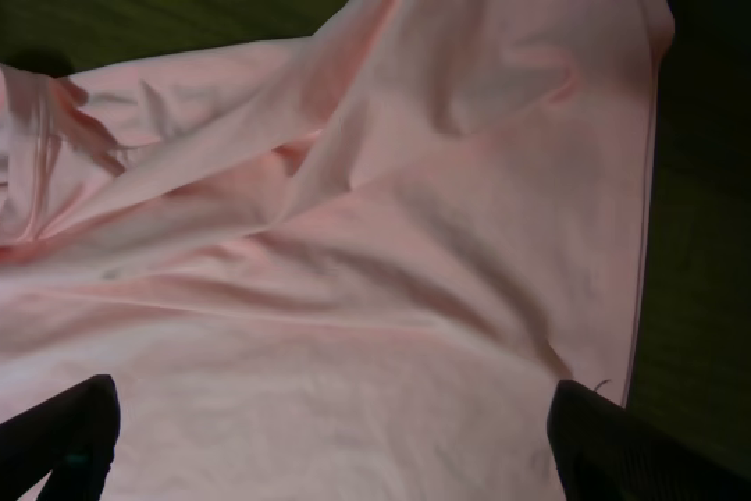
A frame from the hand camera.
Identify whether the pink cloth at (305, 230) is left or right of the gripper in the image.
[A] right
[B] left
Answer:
B
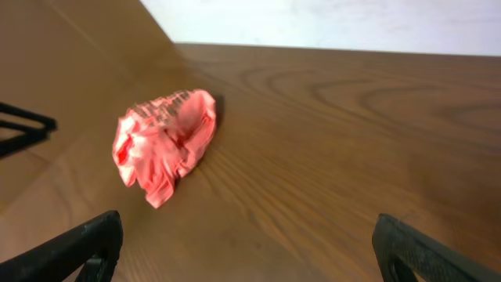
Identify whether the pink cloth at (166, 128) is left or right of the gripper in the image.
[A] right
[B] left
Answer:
B
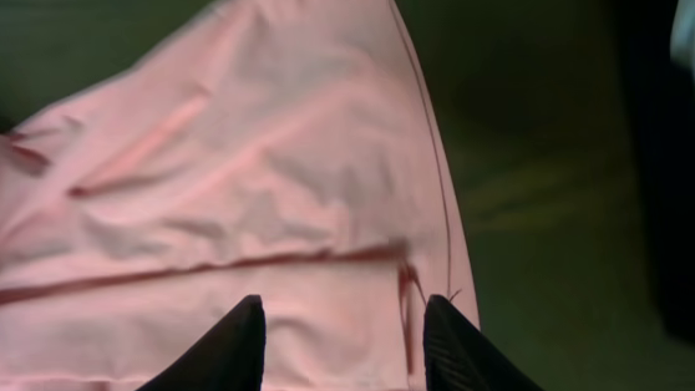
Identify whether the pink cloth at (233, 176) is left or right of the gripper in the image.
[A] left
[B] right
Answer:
A
